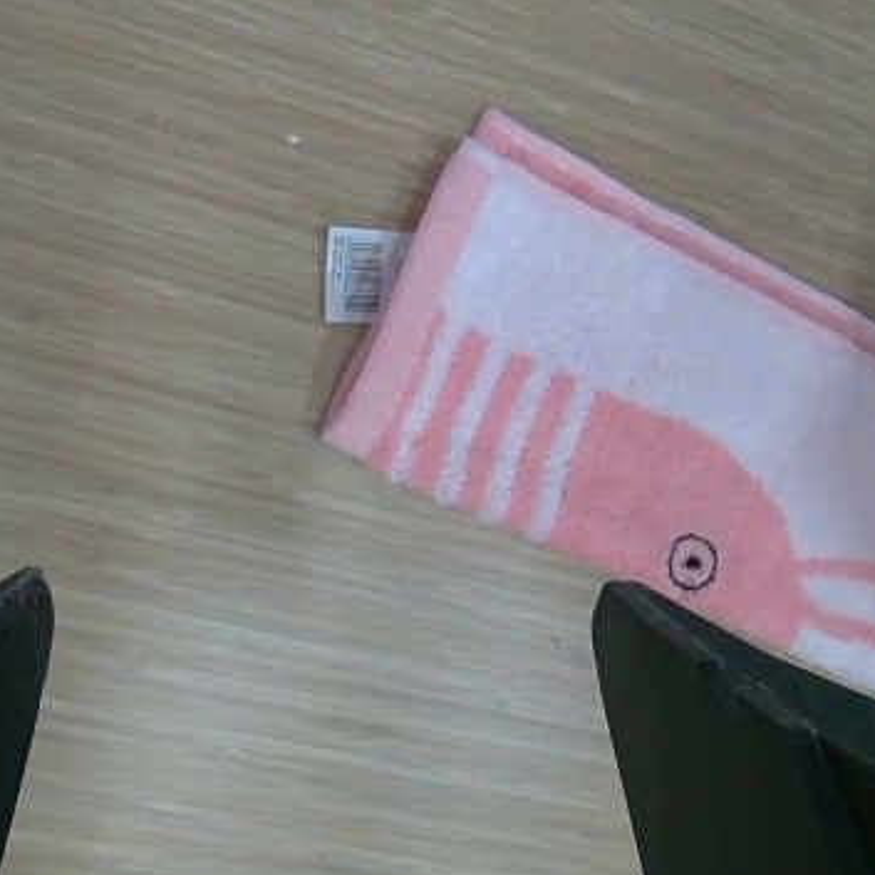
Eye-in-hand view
[request] What's the depth of the white barcode label at (x=365, y=259) in this frame?
[reply] 12.7 inches.
[request] Test: the white barcode label at (x=365, y=259) width greater than 0.5 inches? Reply YES or NO.
[reply] YES
[request] Now find how far the towel at (x=586, y=373) is from the white barcode label at (x=365, y=259).
[reply] Just about 3.4 inches.
[request] For this image, determine the depth of the towel at (x=586, y=373).
[reply] I'd say 13.3 inches.
